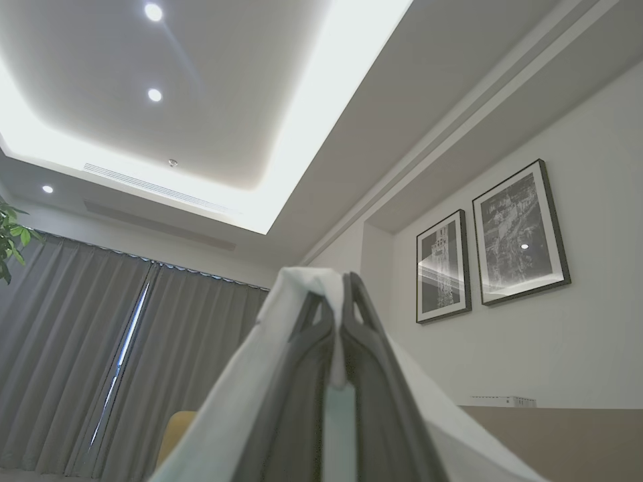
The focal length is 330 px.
How far off is the surface at (110, 446) from whoever took this picture? Tell me briefly.
Answer: About 2.81 metres.
How far off is the surface at (276, 138) from whoever took this picture? Tell me briefly.
Answer: About 2.44 metres.
How far off is the surface at (19, 312) from whoever took this picture? Tell me briefly.
Answer: About 2.96 metres.
How far off is the surface at (114, 157) from whoever took this picture? Tell me briefly.
Answer: About 2.91 metres.
